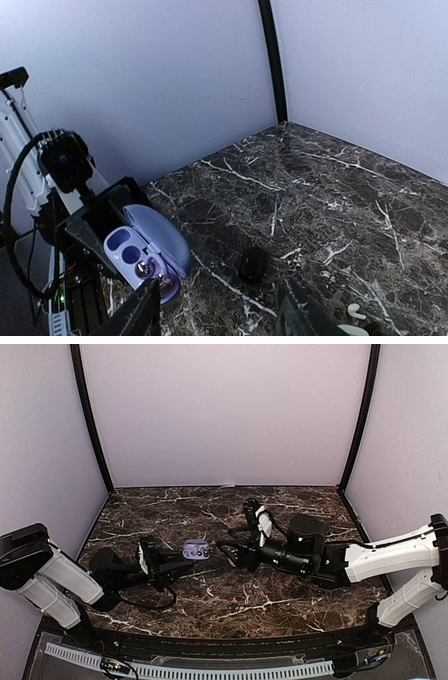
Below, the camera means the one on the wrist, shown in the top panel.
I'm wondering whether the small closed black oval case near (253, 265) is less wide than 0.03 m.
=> Nope.
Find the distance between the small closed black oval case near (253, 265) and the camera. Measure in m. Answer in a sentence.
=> Along the camera's viewing axis, the small closed black oval case near (253, 265) is 0.341 m out.
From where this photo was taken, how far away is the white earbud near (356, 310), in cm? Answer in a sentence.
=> The distance from the camera to the white earbud near (356, 310) is 24.4 cm.
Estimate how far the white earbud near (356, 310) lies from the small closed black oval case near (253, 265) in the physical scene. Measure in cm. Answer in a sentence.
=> From the small closed black oval case near (253, 265) to the white earbud near (356, 310) it is 16.8 cm.
